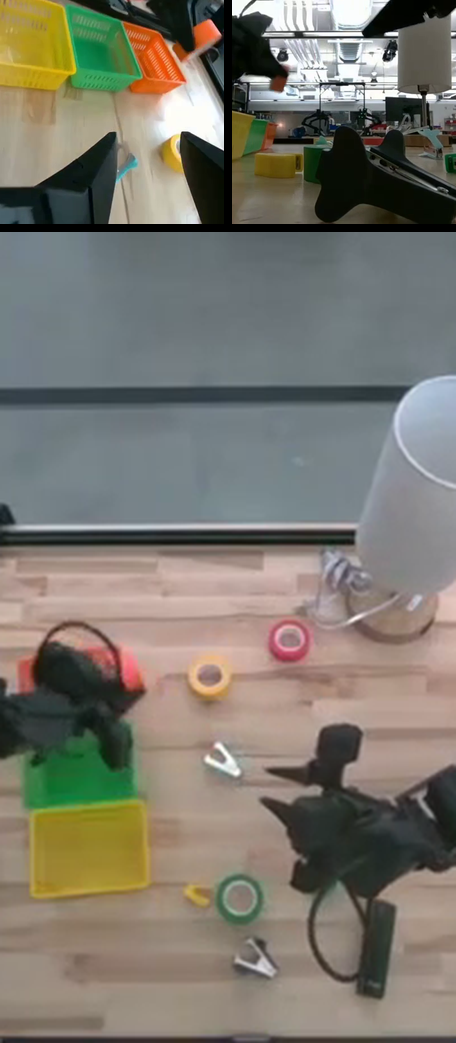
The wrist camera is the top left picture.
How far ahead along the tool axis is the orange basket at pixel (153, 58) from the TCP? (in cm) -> About 39.6cm.
